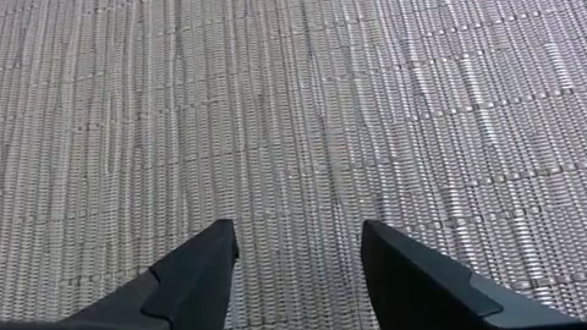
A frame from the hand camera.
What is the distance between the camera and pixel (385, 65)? 0.148 m
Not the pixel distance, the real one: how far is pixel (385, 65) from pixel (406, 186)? 0.046 m
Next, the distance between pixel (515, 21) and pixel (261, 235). 0.119 m
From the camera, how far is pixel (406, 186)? 0.134 m
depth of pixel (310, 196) 0.137 m
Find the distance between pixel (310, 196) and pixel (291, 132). 0.025 m
